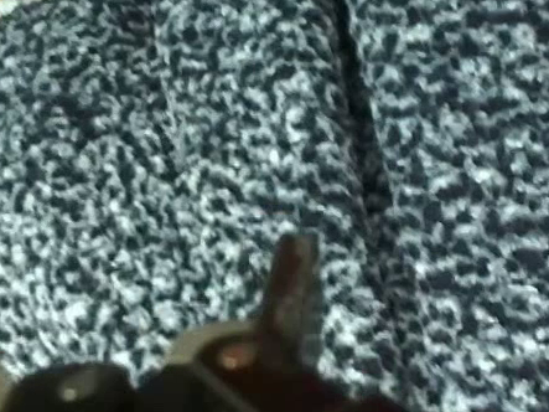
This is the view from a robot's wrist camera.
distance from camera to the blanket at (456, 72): 35.5 cm
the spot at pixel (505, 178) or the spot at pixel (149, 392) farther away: the spot at pixel (505, 178)
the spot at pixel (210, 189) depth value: 40.5 cm
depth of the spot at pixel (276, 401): 10.8 cm
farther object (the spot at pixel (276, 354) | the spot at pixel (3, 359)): the spot at pixel (3, 359)
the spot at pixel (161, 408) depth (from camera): 11.7 cm
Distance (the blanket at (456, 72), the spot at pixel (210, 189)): 12.1 cm
